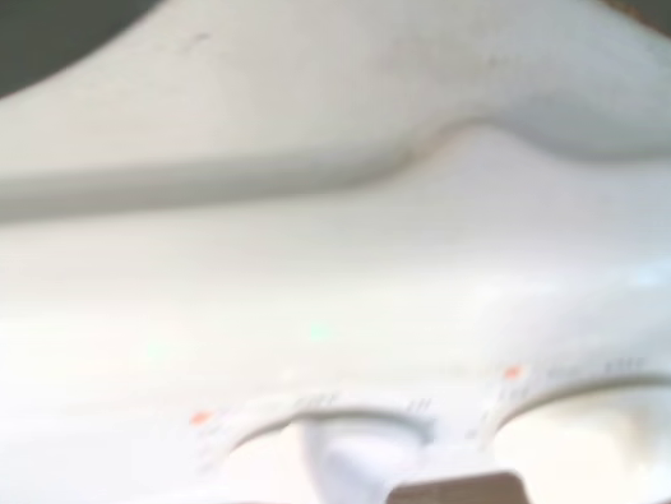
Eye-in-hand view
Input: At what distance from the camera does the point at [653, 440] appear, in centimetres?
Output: The depth is 18.2 centimetres.
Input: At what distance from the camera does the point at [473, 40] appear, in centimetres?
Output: 15.3 centimetres from the camera.
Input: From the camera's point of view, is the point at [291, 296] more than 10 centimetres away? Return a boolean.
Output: true
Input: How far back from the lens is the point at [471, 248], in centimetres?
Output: The depth is 14.0 centimetres.
